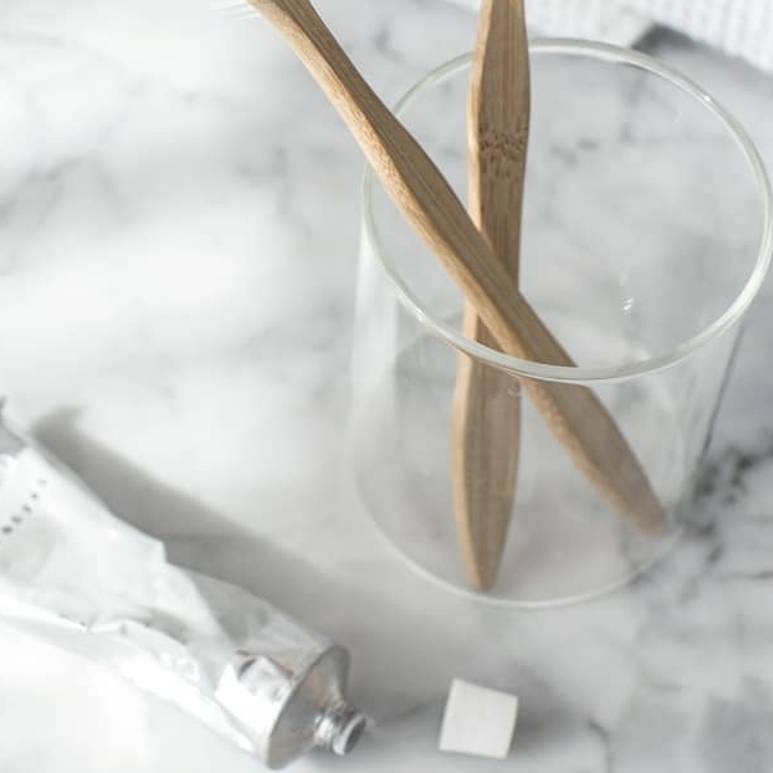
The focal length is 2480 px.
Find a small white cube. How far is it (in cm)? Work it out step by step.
Pixel: (477, 721)
Edge pixels: (440, 726), (517, 714)
Span in pixels = sqrt((517 - 440)^2 + (726 - 714)^2) = 78 px
True span ≈ 1.5 cm
Distance from the camera = focal length * true span / span in pixels = 2480 * 1.5 / 78 = 47.7 cm
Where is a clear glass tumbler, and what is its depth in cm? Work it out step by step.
Pixel: (598, 290)
Edge pixels: (459, 590), (659, 63)
Span in pixels = sqrt((659 - 459)^2 + (590 - 63)^2) = 564 px
True span ≈ 11.7 cm
Distance from the camera = focal length * true span / span in pixels = 2480 * 11.7 / 564 = 51.4 cm
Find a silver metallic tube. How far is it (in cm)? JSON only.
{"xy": [118, 595], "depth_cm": 49.1}
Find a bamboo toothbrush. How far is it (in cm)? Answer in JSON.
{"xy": [496, 124], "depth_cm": 45.0}
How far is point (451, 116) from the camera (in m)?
0.54
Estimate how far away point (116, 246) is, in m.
0.56
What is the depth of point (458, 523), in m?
0.50
